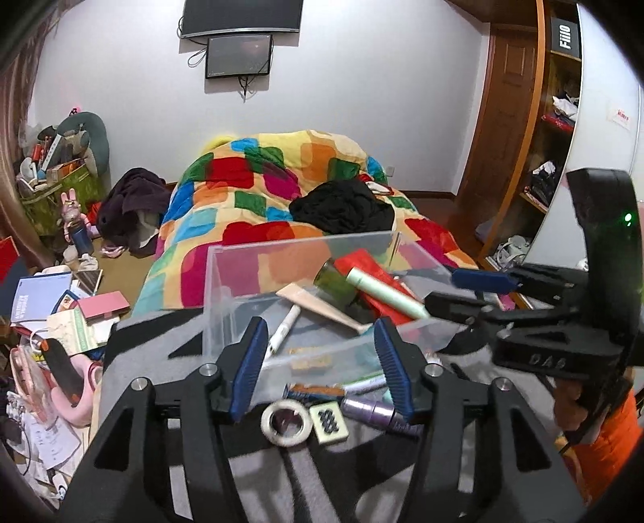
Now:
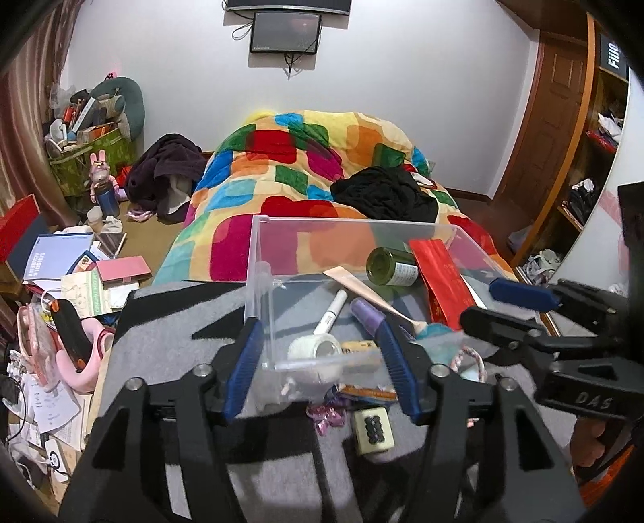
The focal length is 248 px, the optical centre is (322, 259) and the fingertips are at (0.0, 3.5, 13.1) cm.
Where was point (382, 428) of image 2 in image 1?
[335, 420]
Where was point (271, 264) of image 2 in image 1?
[232, 288]
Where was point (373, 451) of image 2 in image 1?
[329, 440]
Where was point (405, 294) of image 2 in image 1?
[353, 301]
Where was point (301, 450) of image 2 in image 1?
[267, 444]
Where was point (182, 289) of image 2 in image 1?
[157, 318]
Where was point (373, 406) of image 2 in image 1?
[325, 401]
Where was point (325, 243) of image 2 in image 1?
[281, 263]
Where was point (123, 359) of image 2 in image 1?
[113, 386]
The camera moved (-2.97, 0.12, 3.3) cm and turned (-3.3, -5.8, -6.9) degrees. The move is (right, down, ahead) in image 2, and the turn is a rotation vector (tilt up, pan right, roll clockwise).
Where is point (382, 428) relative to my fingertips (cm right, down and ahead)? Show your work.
Same point in image 1: (335, 420)
Lens distortion: too large to triangulate
Estimated depth ≈ 14.1 cm
Right of the camera ≈ 4.2 cm
Down from the camera ≈ 11.9 cm
From the fingertips = (right, down, depth) − fingertips = (4.2, 11.9, 14.1) − (0.0, 3.5, 13.1) = (4.2, 8.4, 1.0) cm
Would the fingertips close on that exact spot? no
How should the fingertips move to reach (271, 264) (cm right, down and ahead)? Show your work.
Same point in image 1: (232, 288)
Lens distortion: too large to triangulate
Estimated depth ≈ 27.1 cm
Right of the camera = (x − centre x) × depth ÷ focal length = (271 − 322) × 27.1 ÷ 248 = -5.6 cm
Down from the camera = (y − centre y) × depth ÷ focal length = (264 − 259) × 27.1 ÷ 248 = 0.5 cm
From the fingertips = (right, down, depth) − fingertips = (-5.6, 0.5, 27.1) − (0.0, 3.5, 13.1) = (-5.6, -3.0, 14.0) cm
Would the fingertips close on that exact spot? no
